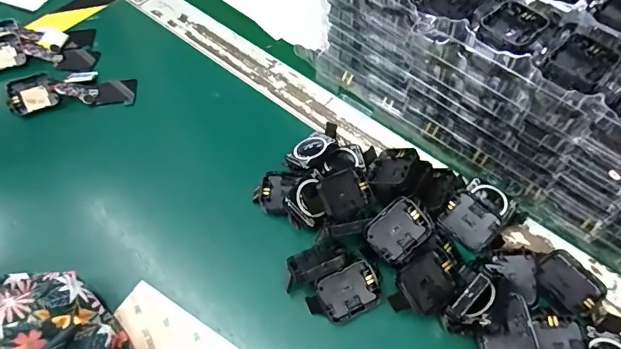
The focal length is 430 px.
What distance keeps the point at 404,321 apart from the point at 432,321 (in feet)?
0.060

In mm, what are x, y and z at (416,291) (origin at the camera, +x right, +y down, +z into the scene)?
(69, 76, 281)

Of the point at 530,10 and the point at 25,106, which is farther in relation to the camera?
the point at 25,106

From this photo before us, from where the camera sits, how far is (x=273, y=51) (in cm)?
44.4

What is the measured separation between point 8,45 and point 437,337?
47.7 centimetres

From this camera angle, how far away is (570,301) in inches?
11.32

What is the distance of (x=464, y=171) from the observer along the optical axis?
35.4cm

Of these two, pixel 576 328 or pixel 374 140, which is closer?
pixel 576 328

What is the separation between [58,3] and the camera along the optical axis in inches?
19.67

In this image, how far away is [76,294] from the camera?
0.276 meters

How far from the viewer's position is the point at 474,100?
12.33 inches

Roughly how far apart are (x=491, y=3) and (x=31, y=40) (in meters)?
0.432

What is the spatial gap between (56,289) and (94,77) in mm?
237

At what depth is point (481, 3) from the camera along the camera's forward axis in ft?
0.991

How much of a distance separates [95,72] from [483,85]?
1.176 feet

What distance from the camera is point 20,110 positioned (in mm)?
400

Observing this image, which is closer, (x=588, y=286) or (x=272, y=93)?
(x=588, y=286)

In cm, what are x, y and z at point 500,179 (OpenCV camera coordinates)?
(14.7, 0.4, 33.6)

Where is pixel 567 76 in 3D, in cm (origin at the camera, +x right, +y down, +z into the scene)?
(15.2, -5.8, 25.6)

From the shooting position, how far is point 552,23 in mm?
283

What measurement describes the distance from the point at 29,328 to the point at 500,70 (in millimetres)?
318
